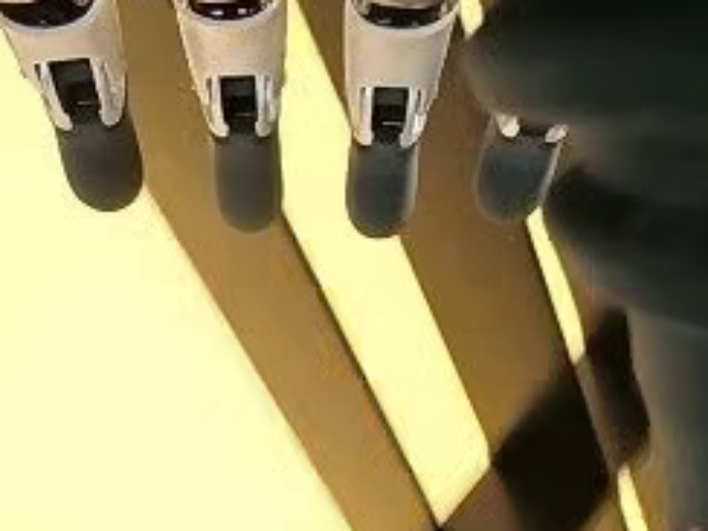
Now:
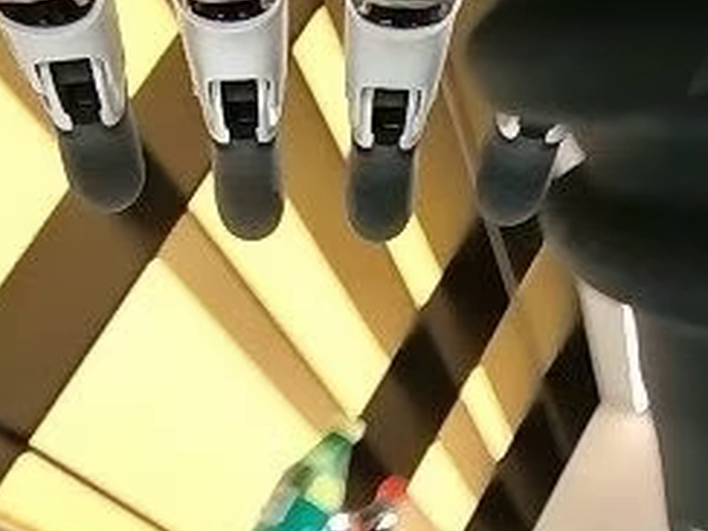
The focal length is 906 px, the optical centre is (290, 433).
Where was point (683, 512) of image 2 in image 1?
on the gripper
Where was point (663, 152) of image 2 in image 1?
on the gripper
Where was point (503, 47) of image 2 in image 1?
on the gripper
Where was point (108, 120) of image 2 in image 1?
on the gripper
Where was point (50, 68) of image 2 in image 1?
on the gripper
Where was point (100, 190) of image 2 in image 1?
on the gripper
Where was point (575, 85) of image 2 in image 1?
on the gripper
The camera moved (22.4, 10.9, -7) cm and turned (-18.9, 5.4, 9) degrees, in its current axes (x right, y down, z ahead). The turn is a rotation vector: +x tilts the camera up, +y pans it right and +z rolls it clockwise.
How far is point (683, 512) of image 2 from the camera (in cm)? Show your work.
Same point in image 1: it moves with the camera, so can't triangulate
Depth ≈ 8.0 cm
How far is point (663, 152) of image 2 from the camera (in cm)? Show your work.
Same point in image 1: it moves with the camera, so can't triangulate
Depth ≈ 6.0 cm
